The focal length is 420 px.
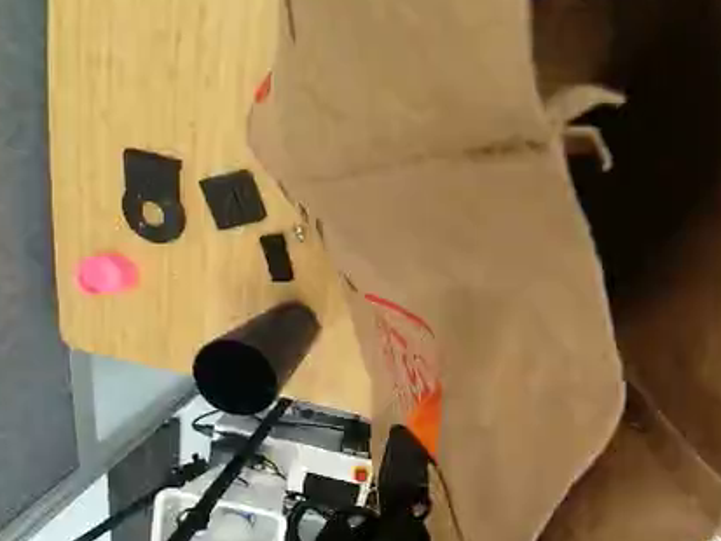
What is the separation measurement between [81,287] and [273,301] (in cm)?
26.2

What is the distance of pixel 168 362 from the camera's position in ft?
2.176

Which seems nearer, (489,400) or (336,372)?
(489,400)

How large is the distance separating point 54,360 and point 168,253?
0.906 ft

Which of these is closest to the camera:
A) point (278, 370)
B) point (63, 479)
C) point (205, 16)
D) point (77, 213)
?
point (278, 370)

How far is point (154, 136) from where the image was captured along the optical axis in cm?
59.3

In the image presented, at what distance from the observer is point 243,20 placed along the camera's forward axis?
0.544 m

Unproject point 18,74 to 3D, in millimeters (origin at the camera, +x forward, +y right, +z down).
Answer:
(604, -386, -219)

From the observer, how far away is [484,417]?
7.2 centimetres

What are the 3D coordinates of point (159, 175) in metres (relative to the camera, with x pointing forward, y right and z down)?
(0.593, -0.236, -0.109)

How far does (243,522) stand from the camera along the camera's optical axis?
0.753 m

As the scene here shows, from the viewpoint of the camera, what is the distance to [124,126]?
598 millimetres

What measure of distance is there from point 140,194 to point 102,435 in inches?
20.17

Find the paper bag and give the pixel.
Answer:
(699, 117)

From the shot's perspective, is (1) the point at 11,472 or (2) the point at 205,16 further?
(1) the point at 11,472

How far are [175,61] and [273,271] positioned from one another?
252mm

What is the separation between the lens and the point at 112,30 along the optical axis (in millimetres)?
577

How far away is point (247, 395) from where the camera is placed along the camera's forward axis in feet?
1.579
